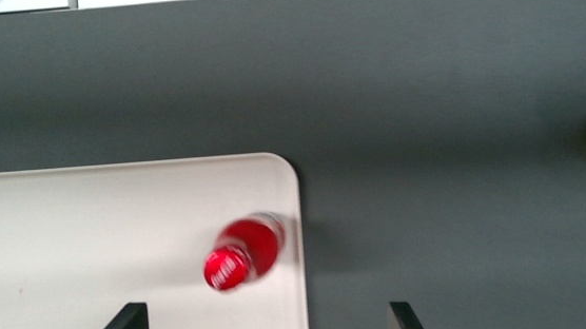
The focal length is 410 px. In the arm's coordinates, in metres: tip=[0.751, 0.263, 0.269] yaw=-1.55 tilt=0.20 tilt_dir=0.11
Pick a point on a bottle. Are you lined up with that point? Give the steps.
Bottle: at (248, 246)
Spot straight below the gripper: (287, 239)
Offset right in the image ≈ -0.022 m
Offset up in the image ≈ 0.010 m
Image right, in the arm's axes = (cos(yaw), sin(yaw)) = (cos(-1.55), sin(-1.55)) = (0.021, -1.000)
Image up, in the arm's axes = (-sin(yaw), cos(yaw)) = (1.000, 0.021)
Move = offset right · image right + offset up · image up = -0.022 · (0.021, -1.000) + 0.010 · (1.000, 0.021) = (0.010, 0.022) m
Goal = tip + move = (0.751, 0.263) + (0.010, 0.022) = (0.761, 0.285) m
Length of the move = √(0.010² + 0.022²) = 0.024 m
Lined up (within 0.02 m)? 0.024 ≥ 0.02, so no
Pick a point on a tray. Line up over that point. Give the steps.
Tray: at (54, 248)
Spot straight below the gripper: (287, 239)
Offset right in the image ≈ -0.252 m
Offset up in the image ≈ -0.006 m
Image right, in the arm's axes = (cos(yaw), sin(yaw)) = (cos(-1.55), sin(-1.55)) = (0.021, -1.000)
Image up, in the arm's axes = (-sin(yaw), cos(yaw)) = (1.000, 0.021)
Move = offset right · image right + offset up · image up = -0.252 · (0.021, -1.000) + (-0.006) · (1.000, 0.021) = (-0.011, 0.252) m
Goal = tip + move = (0.751, 0.263) + (-0.011, 0.252) = (0.740, 0.515) m
Length of the move = √((-0.011)² + 0.252²) = 0.252 m
Lined up before the move (within 0.02 m)? 0.252 ≥ 0.02, so no
